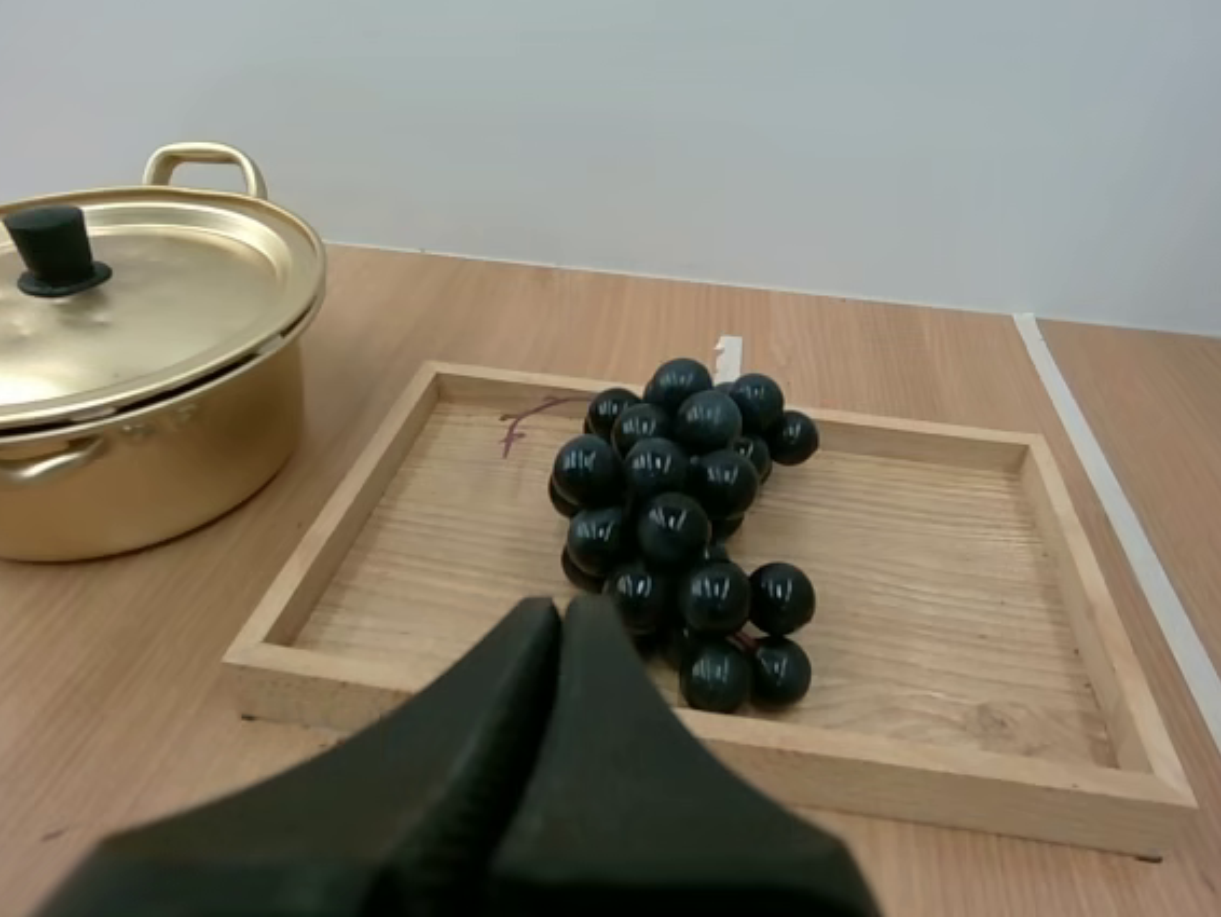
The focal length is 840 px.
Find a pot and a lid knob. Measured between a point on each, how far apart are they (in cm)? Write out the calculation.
Pot: pixel (134, 361), depth ~ 26.4 cm
Lid knob: pixel (48, 236), depth ~ 27.3 cm
Offset across the image ~ 5.4 cm
Depth offset = 27.3 - 26.4 = 0.9 cm
Total distance = sqrt(offset across the image**2 + depth offset**2) = sqrt(5.4**2 + 0.9**2) = 5.5 cm
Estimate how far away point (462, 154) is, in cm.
46.1
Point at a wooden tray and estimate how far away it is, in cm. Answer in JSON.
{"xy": [980, 700], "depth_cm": 25.3}
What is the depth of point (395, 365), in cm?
39.8
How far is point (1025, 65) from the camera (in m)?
0.40
